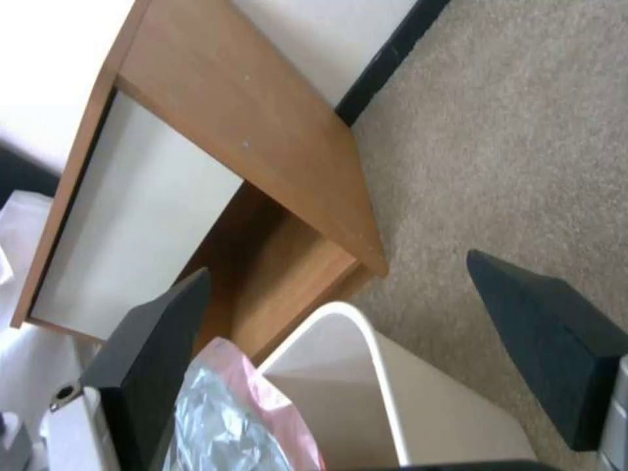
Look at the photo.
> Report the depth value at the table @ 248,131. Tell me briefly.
41.6 centimeters from the camera.
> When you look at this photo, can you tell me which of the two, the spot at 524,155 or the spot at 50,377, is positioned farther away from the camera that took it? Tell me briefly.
I think the spot at 50,377.
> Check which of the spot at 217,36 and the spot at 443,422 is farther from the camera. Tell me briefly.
It would be the spot at 217,36.
